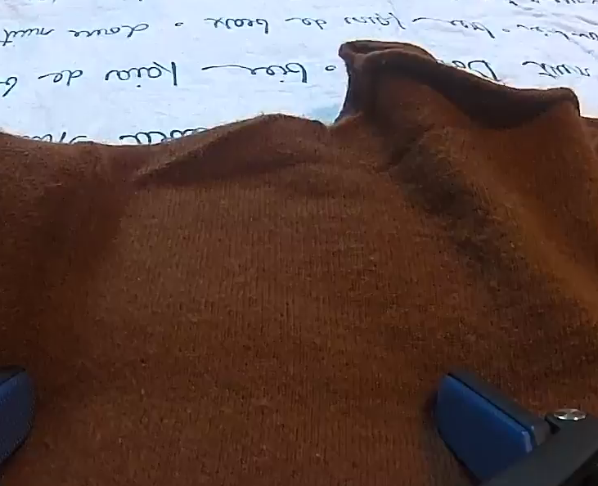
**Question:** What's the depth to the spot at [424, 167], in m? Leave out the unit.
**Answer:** 0.202

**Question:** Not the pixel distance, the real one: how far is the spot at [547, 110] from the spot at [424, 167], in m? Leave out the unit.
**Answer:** 0.057

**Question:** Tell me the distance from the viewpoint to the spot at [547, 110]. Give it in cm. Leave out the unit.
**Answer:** 21.1

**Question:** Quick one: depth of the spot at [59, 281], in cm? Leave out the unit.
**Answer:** 15.5

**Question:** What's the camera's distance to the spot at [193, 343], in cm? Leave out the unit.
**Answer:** 15.1

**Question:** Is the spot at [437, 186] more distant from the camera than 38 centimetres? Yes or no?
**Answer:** No.

